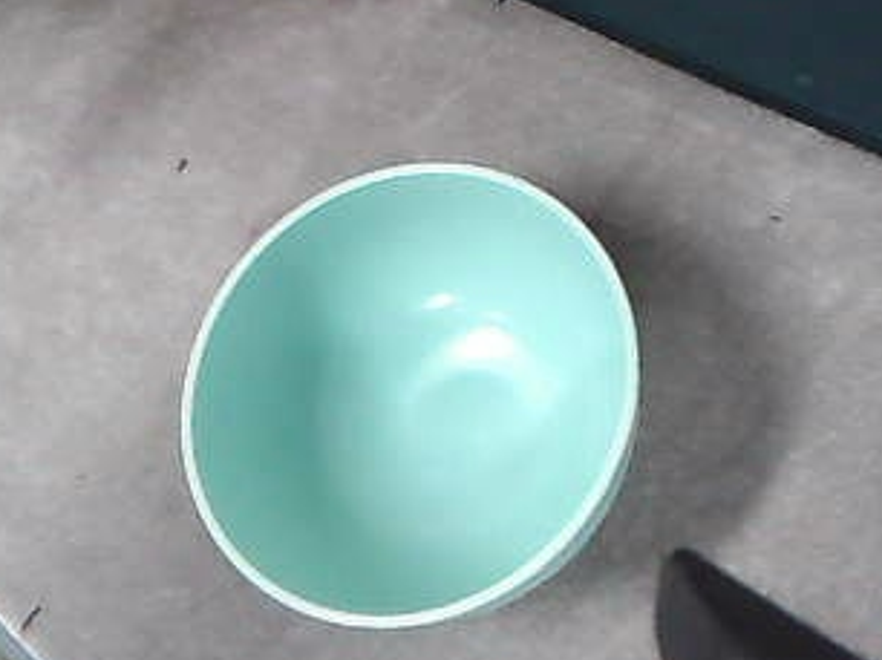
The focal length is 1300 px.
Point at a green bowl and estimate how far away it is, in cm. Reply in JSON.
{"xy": [413, 373], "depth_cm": 37.3}
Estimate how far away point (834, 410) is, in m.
0.325
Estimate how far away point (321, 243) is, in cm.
35.8
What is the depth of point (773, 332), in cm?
33.9
